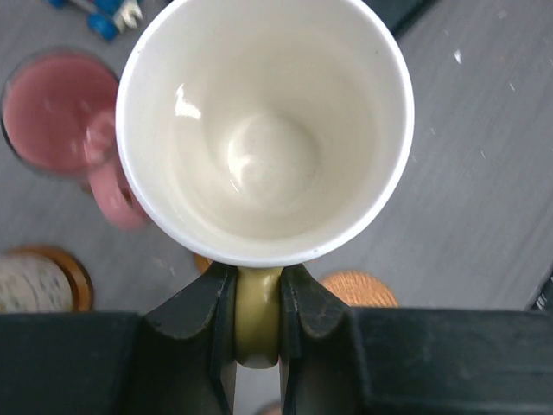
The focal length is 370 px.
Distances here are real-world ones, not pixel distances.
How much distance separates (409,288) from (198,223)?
0.311 metres

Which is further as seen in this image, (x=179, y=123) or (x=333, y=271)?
(x=333, y=271)

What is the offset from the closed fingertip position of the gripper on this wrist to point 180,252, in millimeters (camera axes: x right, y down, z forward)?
(-88, 26, 218)

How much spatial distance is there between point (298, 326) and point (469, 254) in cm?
35.7

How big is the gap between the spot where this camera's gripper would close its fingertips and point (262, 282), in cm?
4.0

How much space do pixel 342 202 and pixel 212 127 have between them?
5.6 centimetres

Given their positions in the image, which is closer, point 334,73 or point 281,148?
point 334,73

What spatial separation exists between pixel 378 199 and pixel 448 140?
33.0cm

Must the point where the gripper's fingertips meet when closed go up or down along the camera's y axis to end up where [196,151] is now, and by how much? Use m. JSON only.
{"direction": "up", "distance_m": 0.039}

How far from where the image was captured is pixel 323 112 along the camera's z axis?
0.135m

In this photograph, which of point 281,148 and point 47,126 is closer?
point 281,148

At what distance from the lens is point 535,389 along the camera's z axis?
3.0cm

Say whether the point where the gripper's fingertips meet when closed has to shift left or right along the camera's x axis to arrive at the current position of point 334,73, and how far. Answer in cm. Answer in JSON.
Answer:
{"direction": "right", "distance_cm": 2.6}

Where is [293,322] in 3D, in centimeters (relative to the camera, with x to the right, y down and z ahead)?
(0.3, 2.3, 7.4)

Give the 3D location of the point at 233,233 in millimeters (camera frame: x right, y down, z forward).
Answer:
(-14, 8, 121)

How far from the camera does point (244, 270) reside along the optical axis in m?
0.112

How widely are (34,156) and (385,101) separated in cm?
23.6

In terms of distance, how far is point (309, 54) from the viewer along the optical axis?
12.0 cm

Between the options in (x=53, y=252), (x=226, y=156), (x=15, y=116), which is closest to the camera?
(x=226, y=156)

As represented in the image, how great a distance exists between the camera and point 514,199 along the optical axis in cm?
38.3

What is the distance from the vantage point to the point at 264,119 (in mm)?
149

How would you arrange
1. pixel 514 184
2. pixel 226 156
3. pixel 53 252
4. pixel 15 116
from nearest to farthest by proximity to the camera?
pixel 226 156 < pixel 15 116 < pixel 53 252 < pixel 514 184

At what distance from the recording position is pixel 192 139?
129mm

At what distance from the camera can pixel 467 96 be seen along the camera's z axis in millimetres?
387

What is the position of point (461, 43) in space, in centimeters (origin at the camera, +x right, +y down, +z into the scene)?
(19.1, -16.9, 39.1)

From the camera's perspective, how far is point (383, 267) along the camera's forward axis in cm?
37.4

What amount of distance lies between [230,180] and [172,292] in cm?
25.2
